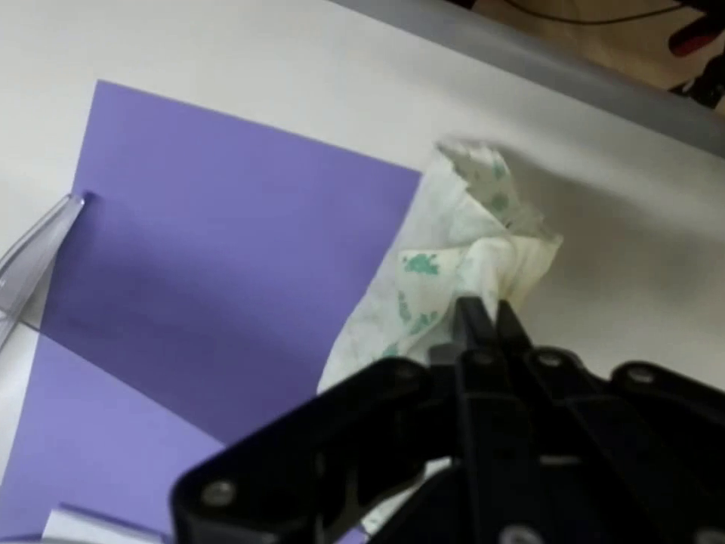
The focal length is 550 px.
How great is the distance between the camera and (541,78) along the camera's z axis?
399mm

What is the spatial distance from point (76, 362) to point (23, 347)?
37mm

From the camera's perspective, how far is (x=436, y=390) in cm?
12.3

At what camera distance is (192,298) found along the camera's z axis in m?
0.397

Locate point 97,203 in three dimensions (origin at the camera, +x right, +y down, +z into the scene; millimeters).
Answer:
(-182, -47, 391)

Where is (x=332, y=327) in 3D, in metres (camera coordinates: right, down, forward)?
(-0.021, 0.040, 0.402)

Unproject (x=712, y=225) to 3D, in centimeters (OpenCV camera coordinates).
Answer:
(26.6, -3.5, 41.1)

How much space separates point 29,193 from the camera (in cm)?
38.9

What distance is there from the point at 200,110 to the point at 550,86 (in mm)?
251

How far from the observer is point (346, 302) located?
1.316 ft

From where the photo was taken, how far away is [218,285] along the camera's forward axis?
1.303 feet

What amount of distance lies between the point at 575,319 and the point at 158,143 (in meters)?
0.326

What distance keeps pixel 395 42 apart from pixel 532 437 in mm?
355

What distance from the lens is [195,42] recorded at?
38.6 centimetres

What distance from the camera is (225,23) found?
0.386 metres

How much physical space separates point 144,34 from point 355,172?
16.9 centimetres

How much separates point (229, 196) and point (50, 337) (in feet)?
0.517

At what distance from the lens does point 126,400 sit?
0.400 m
